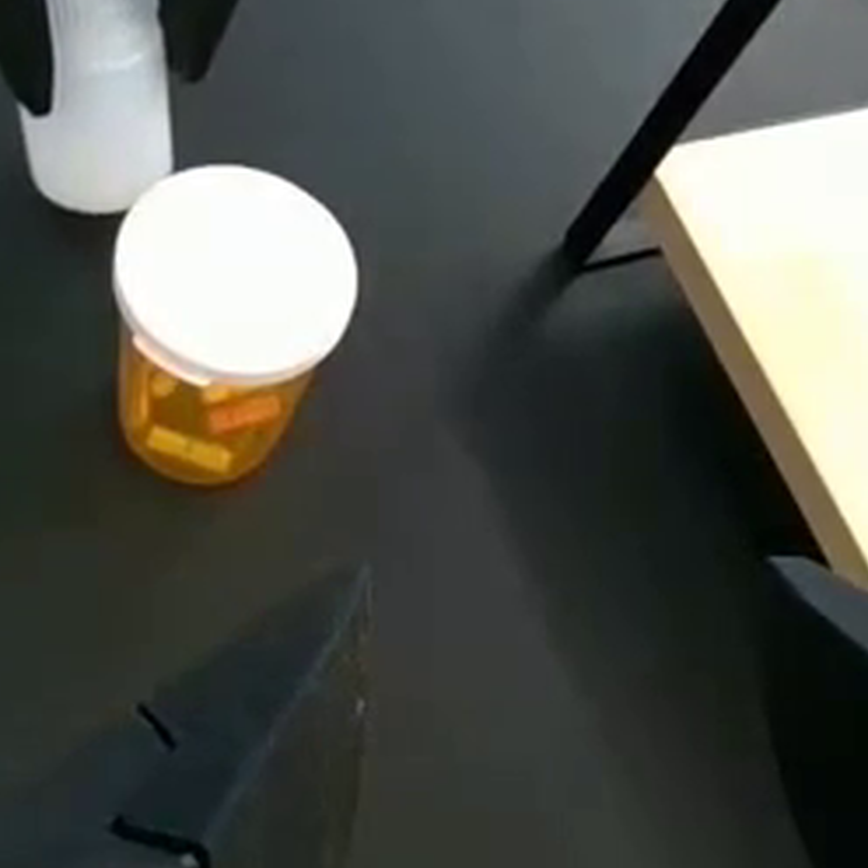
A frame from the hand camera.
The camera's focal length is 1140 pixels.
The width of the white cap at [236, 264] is 4.4 cm.
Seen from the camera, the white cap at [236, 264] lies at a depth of 21.2 cm.
